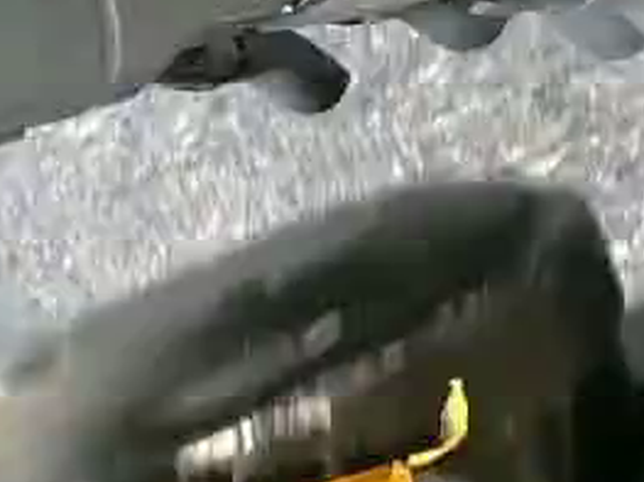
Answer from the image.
I want the one farther from the camera, the spot at <591, 106> or the spot at <101, 426>.
The spot at <591, 106>, I'd say.

Range to the spot at <348, 446>?
It's roughly 12.5 centimetres from the lens.

Which of these is closer to the viewer: the spot at <373, 243> or the spot at <204, 395>?
Going with the spot at <204, 395>.

What is the distance between the spot at <204, 395> and the spot at <468, 365>, measured point to point?
About 3.2 centimetres.

